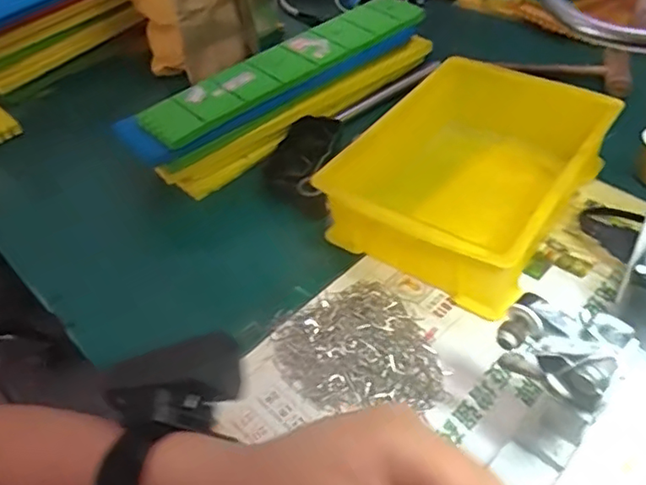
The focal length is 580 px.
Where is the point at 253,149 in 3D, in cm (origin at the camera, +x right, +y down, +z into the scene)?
(-7.1, -9.6, 59.8)

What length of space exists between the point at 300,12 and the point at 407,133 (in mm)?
376

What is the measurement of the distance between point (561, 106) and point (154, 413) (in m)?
0.48

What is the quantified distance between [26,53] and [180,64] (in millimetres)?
181

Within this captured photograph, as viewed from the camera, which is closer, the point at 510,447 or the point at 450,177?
the point at 510,447

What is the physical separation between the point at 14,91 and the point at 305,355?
1.744 feet

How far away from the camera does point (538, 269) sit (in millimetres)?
476

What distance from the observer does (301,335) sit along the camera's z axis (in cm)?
45.0

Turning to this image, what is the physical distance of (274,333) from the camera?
459 mm

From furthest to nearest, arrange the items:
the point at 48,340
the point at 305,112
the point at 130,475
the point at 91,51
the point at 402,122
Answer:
the point at 48,340 > the point at 91,51 > the point at 305,112 > the point at 402,122 > the point at 130,475

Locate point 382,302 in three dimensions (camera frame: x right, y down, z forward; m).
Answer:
(0.048, 0.048, 0.465)

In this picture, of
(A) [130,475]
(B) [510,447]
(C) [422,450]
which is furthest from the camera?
(B) [510,447]

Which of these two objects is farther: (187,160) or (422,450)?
(187,160)

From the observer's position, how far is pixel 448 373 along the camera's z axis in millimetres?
419

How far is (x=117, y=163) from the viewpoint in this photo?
624mm

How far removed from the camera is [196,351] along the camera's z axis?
0.30 m

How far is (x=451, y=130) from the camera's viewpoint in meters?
0.59

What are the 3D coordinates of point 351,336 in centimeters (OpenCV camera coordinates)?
(2.2, 6.9, 43.4)

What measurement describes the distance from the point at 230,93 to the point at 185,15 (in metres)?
0.10

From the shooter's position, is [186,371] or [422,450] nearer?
[422,450]

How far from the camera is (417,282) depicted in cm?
48.4

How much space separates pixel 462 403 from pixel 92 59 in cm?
66.7

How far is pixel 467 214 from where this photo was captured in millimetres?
548
